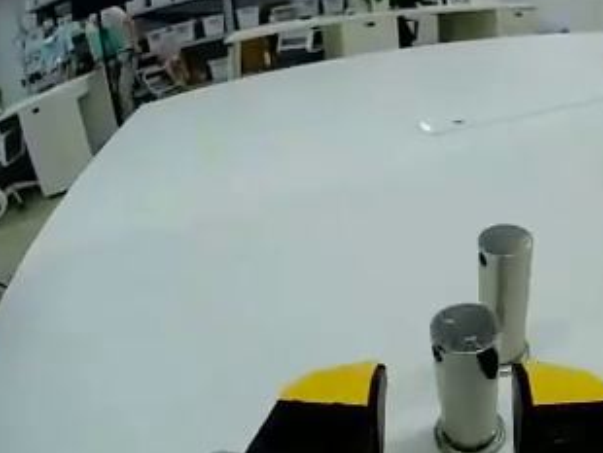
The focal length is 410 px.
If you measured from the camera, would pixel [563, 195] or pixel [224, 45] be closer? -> Pixel [563, 195].
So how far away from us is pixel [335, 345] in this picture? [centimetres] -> 19.3 centimetres.
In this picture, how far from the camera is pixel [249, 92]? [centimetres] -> 74.1 centimetres.
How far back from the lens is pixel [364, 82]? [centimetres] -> 64.5 centimetres.
